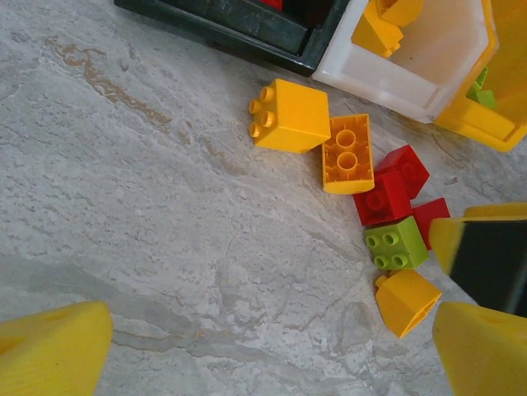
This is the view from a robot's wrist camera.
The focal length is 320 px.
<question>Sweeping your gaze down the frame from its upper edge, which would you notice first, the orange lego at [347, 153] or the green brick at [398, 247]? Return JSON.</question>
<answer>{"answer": "the orange lego"}</answer>
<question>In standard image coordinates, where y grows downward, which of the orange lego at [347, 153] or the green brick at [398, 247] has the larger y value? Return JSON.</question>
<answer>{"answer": "the green brick"}</answer>
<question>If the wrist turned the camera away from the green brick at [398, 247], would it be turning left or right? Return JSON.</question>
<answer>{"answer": "left"}</answer>
